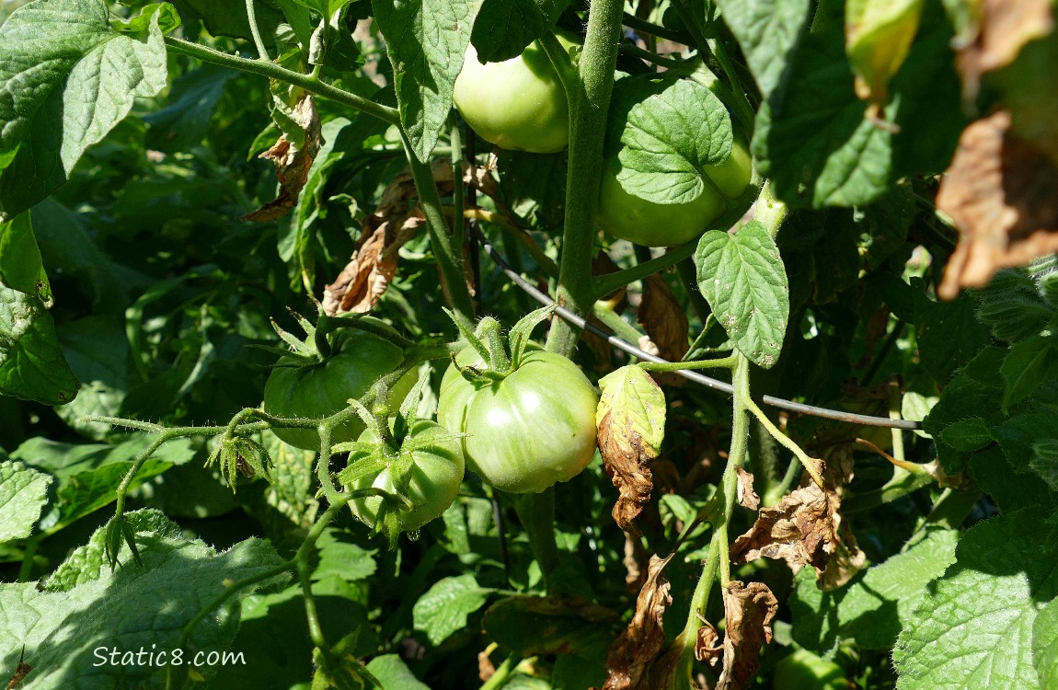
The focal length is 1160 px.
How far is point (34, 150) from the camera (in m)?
0.44
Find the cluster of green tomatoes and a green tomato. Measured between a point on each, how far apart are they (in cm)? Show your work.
Cluster of green tomatoes: pixel (471, 428), depth ≈ 50.2 cm
Green tomato: pixel (522, 421), depth ≈ 49.0 cm
Offset in the image plane ≈ 2.2 cm
Depth offset = 50.2 - 49.0 = 1.2 cm
Straight-line distance = √(offset in the image plane² + depth offset²) = √(2.2² + 1.2²) = 2.5 cm
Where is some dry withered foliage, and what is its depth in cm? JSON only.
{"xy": [630, 450], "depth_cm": 49.7}
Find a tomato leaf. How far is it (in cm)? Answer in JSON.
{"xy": [746, 289], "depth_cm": 48.8}
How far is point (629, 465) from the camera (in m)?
0.50
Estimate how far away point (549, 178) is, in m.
0.62
